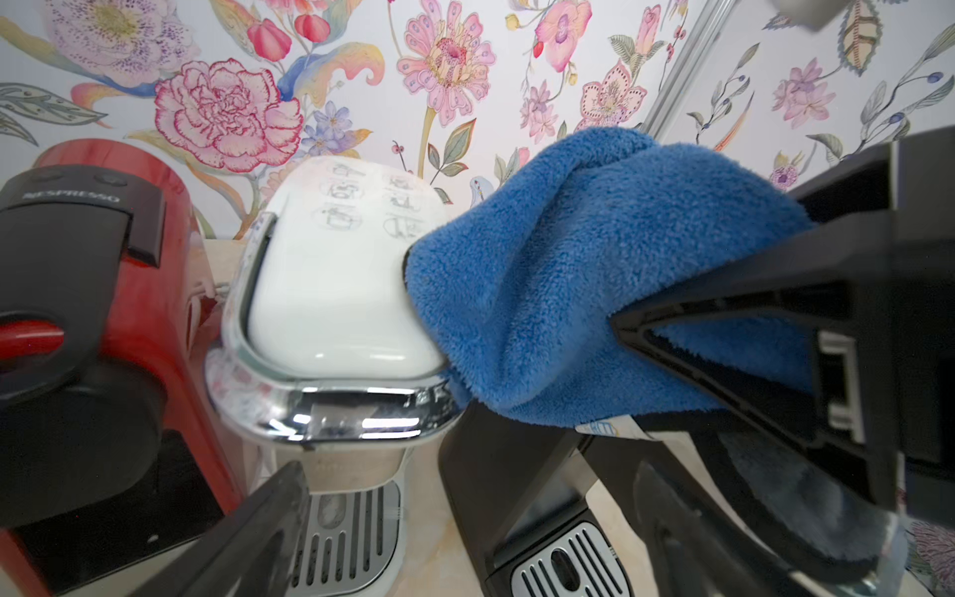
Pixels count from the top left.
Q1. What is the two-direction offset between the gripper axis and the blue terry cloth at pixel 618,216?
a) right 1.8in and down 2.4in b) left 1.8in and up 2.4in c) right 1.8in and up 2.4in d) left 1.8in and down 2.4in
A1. c

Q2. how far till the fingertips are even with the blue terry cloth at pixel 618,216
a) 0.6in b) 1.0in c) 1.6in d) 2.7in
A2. c

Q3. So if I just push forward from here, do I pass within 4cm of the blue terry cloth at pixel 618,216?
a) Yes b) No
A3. b

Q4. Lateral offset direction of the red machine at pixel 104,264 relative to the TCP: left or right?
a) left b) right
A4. a

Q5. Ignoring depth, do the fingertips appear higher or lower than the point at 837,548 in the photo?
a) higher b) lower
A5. a

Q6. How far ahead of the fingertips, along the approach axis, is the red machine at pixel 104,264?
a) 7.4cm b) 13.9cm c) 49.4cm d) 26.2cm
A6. a

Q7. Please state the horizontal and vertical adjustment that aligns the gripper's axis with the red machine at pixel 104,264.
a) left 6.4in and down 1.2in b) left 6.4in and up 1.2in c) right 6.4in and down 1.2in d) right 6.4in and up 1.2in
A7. b

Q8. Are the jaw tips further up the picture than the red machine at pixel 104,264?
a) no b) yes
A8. a

